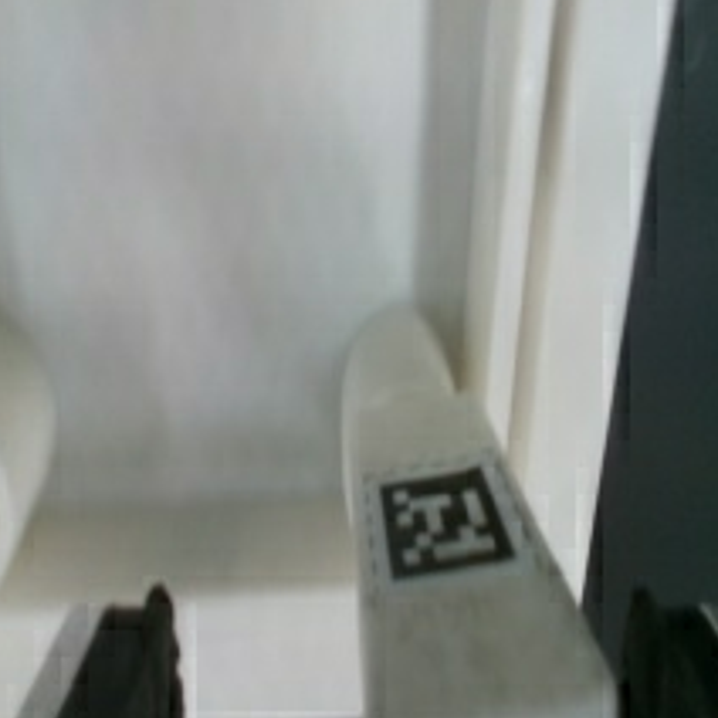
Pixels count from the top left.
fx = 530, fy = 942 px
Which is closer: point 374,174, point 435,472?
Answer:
point 435,472
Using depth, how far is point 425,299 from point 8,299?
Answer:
around 11.4 centimeters
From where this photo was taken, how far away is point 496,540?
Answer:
around 9.3 centimeters
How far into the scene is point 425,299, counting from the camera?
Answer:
around 15.5 centimeters
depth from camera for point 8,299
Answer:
around 14.6 centimeters
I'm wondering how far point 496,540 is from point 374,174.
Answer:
around 7.3 centimeters
